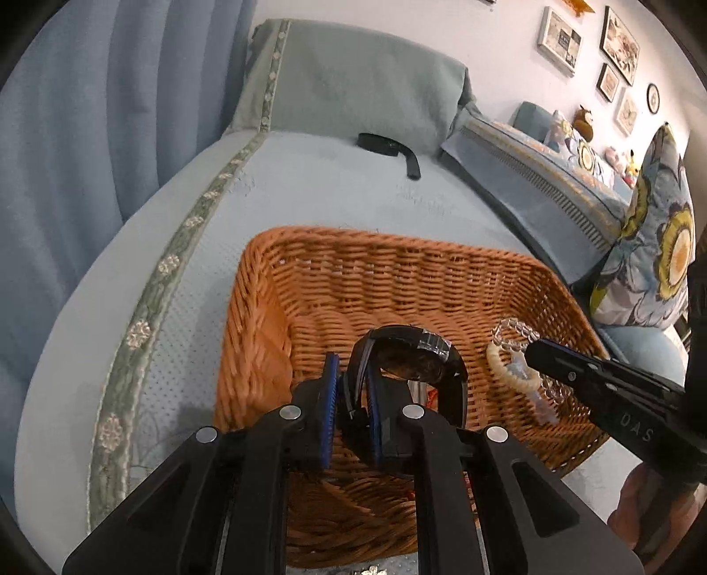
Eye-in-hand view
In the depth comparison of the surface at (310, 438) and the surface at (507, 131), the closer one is the surface at (310, 438).
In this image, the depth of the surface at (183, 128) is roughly 454 mm.
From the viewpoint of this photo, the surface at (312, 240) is 185 mm away.
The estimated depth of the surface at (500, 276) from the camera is 236 mm.
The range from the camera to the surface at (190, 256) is 238 mm.
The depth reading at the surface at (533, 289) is 241 mm.
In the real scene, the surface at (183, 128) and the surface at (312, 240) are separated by 573 mm, point to point.
